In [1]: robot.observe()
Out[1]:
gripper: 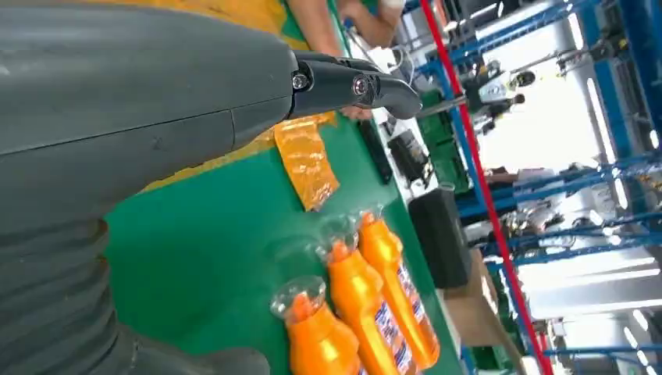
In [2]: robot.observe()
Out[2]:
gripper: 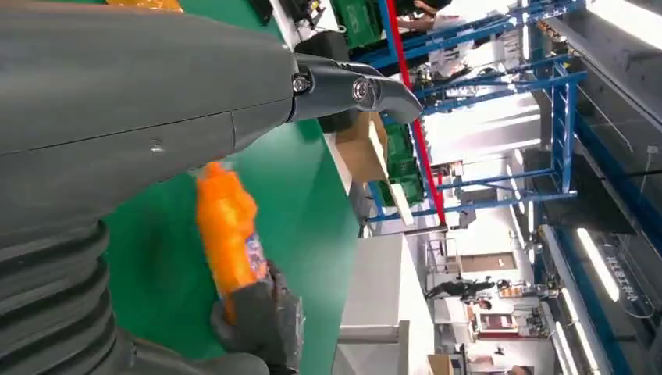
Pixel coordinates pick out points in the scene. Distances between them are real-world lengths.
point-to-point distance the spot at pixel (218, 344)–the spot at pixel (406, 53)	232 centimetres.
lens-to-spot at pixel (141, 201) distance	38 centimetres.
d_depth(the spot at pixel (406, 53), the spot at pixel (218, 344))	189 centimetres.
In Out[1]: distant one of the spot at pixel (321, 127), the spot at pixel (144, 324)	The spot at pixel (321, 127).
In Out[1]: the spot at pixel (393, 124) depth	99 centimetres.
